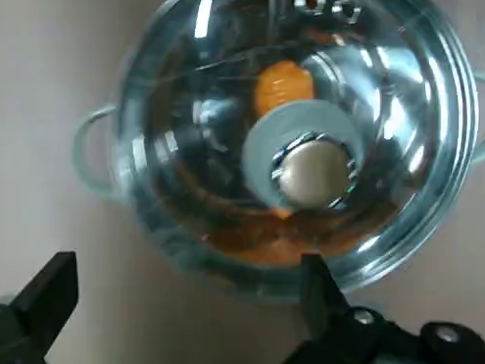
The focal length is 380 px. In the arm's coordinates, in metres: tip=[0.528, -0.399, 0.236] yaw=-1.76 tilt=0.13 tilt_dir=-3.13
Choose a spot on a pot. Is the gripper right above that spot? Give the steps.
Pot: at (293, 116)
Going straight down, the gripper lands at: (199, 145)
Error right in the picture ≈ 0.054 m
Error up in the picture ≈ 0.046 m
Picture right, in the arm's axes = (cos(yaw), sin(yaw)) = (cos(-1.76), sin(-1.76)) = (-0.188, -0.982)
Picture up, in the arm's axes = (-sin(yaw), cos(yaw)) = (0.982, -0.188)
Move = error right * picture right + error up * picture up = 0.054 * (-0.188, -0.982) + 0.046 * (0.982, -0.188) = (0.035, -0.062) m
New position = tip + move = (0.528, -0.399) + (0.035, -0.062) = (0.563, -0.461) m
Distance to move = sqrt(0.035^2 + (-0.062)^2) = 0.071 m
Lined up (within 0.02 m)? 0.071 >= 0.02, so no
